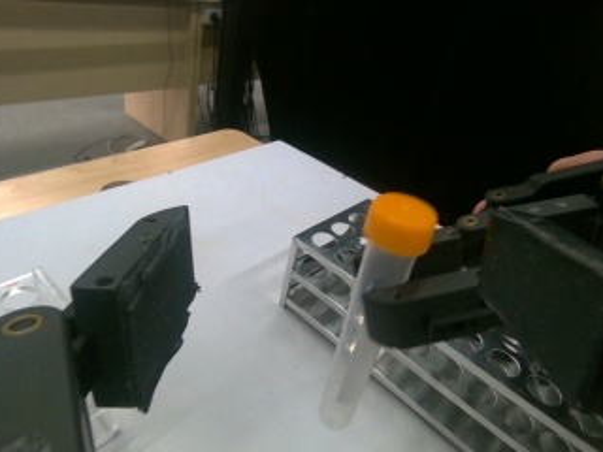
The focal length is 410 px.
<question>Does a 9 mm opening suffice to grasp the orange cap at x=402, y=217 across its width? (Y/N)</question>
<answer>N</answer>
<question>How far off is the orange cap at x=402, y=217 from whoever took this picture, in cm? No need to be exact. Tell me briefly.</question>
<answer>In camera coordinates, the orange cap at x=402, y=217 has a depth of 12 cm.</answer>
